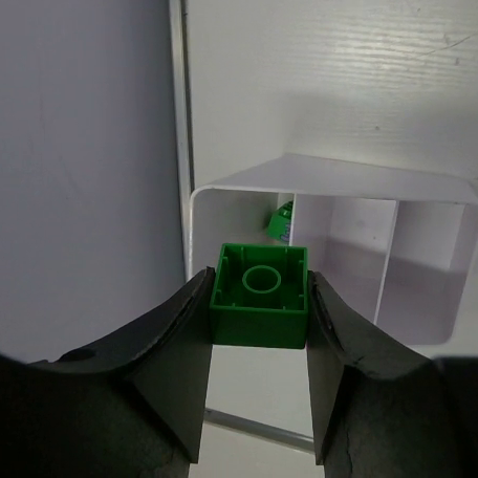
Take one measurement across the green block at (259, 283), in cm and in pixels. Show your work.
True span ~ 3.5 cm
Edge pixels: (256, 346), (262, 246)
Span in the image = sqrt((262 - 256)**2 + (346 - 246)**2) = 100 px
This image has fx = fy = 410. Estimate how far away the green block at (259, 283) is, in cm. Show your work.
Distance from the camera = focal length * true span / span in the image = 410 * 3.5 / 100 = 14.3 cm
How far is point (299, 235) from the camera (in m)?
0.23
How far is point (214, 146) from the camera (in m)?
0.34
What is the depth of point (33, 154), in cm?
25.4
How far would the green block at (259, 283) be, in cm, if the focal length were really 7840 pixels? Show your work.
Distance from the camera = focal length * true span / span in the image = 7840 * 3.5 / 100 = 274.4 cm
